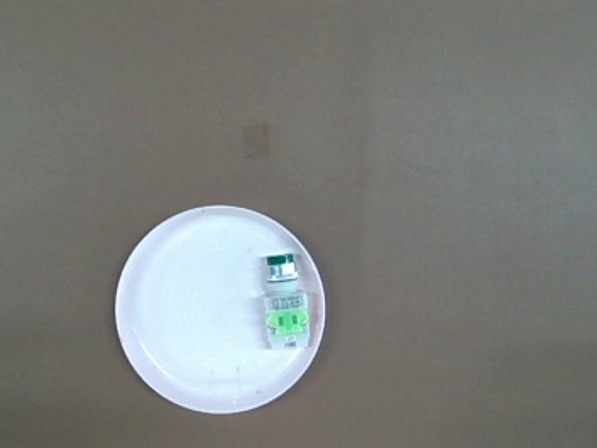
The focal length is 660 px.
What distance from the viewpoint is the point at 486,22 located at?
0.603m

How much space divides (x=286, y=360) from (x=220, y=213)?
0.145 m

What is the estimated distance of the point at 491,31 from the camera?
60.4 centimetres

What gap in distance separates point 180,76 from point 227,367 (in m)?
0.261

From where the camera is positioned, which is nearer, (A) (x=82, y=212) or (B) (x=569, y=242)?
(A) (x=82, y=212)

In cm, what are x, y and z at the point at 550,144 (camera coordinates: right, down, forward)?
(21.9, -6.8, 60.9)

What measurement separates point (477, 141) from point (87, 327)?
38.5cm

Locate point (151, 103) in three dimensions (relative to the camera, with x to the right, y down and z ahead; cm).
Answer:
(-13.0, -10.4, 57.8)

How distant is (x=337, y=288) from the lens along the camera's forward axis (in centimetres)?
59.3

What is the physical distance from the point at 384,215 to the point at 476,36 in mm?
172

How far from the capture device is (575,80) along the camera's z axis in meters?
0.610

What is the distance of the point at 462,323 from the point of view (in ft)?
1.978

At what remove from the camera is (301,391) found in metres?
0.591

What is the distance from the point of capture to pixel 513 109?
0.606 metres

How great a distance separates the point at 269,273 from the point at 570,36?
0.332m

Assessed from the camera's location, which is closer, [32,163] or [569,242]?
[32,163]

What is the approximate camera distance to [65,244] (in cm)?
57.2

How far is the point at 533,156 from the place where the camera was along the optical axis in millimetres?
608

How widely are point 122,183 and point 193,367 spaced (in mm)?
177

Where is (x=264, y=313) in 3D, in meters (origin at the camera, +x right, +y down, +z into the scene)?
(-0.031, 0.081, 0.587)
